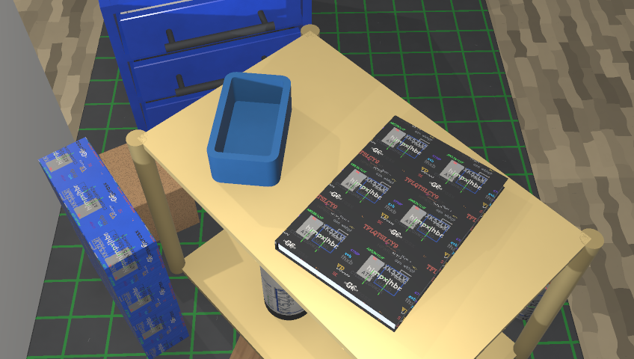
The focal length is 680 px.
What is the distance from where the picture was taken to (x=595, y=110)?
6.355 ft

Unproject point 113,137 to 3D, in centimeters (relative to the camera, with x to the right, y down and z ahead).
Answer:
(-30.8, -6.3, 103.6)

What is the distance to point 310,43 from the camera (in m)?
0.775

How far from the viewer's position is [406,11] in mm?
1213

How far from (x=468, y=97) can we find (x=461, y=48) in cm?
11.2

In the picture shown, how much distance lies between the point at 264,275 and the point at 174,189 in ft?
0.577

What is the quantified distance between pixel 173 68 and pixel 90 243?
1.106 feet

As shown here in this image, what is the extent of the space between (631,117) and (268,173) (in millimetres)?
1592

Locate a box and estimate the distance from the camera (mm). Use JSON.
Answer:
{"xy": [117, 245], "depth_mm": 661}

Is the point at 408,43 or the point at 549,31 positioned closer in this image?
the point at 408,43

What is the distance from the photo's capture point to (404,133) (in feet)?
2.219

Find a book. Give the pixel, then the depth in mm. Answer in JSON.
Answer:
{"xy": [392, 220], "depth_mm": 616}

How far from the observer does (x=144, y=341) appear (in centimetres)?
78.8

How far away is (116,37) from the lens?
2.849ft

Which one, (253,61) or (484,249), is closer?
(484,249)

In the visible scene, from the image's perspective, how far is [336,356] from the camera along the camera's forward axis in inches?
32.38

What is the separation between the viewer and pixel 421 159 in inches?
25.86

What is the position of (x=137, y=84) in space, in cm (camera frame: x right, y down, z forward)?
(-25.6, -13.6, 97.5)

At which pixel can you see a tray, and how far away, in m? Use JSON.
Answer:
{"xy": [250, 129], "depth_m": 0.694}

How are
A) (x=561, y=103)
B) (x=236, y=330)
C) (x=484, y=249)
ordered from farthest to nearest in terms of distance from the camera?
(x=561, y=103)
(x=236, y=330)
(x=484, y=249)
